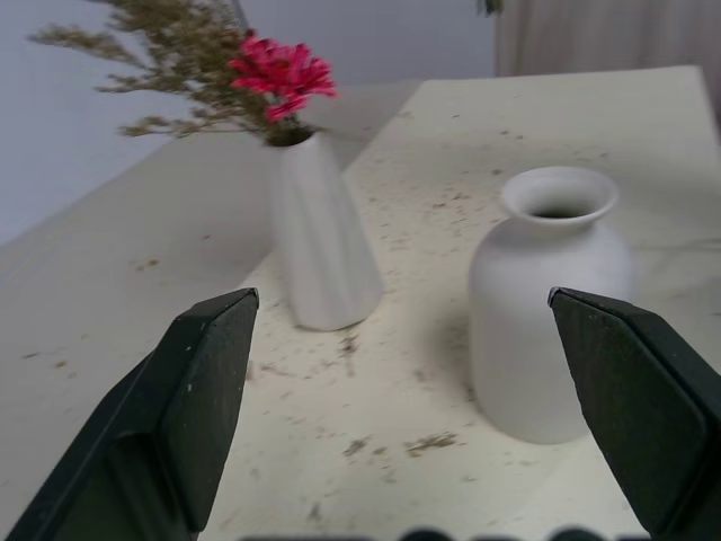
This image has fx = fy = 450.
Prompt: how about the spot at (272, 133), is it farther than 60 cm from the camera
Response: Nope

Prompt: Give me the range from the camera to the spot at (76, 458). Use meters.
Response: 0.057 m

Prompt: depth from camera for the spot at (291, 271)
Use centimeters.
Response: 28.8 cm

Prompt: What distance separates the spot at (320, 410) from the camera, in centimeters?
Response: 26.0 cm

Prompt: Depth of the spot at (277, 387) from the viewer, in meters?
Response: 0.281 m

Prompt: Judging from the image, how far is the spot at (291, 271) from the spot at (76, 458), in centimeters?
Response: 23.3 cm

